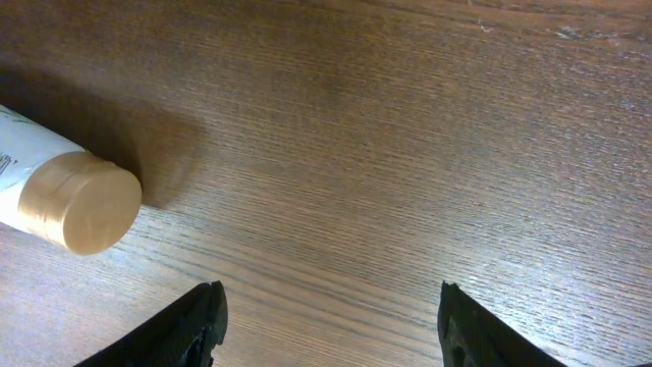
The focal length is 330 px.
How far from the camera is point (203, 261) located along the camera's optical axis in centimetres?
20.2

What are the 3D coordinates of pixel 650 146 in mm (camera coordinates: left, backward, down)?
(-128, -128, -14)

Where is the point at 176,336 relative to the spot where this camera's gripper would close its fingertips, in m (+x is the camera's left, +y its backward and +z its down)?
(0.031, 0.024, -0.002)

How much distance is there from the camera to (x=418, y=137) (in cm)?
14.7

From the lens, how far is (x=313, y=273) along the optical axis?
18.6 cm

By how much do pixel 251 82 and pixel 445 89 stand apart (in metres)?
0.088

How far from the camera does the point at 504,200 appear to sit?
5.83 inches

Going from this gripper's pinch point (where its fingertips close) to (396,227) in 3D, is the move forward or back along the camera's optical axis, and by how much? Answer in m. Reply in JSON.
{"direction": "forward", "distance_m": 0.070}

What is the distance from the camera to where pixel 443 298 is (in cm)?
9.1

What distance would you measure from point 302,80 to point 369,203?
0.067 metres

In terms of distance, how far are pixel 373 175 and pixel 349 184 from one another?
0.012 metres

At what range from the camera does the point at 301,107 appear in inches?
6.10

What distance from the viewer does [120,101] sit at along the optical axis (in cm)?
17.6

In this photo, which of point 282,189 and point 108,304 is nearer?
point 282,189

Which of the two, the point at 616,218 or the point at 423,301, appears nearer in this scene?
the point at 616,218

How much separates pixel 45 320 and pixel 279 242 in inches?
8.99

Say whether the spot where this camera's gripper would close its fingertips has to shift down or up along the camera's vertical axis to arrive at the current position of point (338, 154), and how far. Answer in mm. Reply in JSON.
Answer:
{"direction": "up", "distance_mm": 48}

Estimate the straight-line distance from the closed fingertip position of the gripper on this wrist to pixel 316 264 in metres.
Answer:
0.089

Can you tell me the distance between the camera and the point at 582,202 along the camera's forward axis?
0.461 feet

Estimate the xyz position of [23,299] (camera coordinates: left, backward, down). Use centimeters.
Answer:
(23.7, -26.0, 9.3)

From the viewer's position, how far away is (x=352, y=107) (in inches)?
5.88

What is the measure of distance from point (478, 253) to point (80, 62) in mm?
226

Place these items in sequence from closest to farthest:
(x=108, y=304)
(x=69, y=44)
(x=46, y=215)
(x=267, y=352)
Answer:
(x=46, y=215) → (x=69, y=44) → (x=267, y=352) → (x=108, y=304)

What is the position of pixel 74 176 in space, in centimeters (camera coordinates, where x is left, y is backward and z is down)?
(11.8, -15.6, -0.3)

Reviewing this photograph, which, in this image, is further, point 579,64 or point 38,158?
point 38,158

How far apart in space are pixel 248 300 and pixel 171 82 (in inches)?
5.23

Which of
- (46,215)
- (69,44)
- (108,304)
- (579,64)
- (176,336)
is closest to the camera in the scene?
(176,336)
